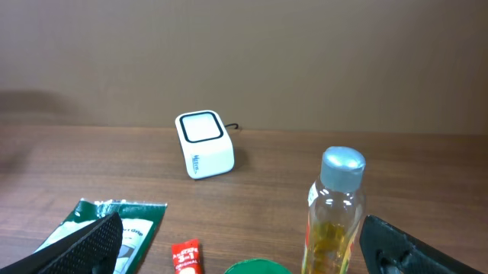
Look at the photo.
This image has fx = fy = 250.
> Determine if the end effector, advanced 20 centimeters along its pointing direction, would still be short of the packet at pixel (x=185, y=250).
No.
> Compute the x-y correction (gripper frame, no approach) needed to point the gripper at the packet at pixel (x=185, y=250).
6.8 centimeters left, 17.6 centimeters down.
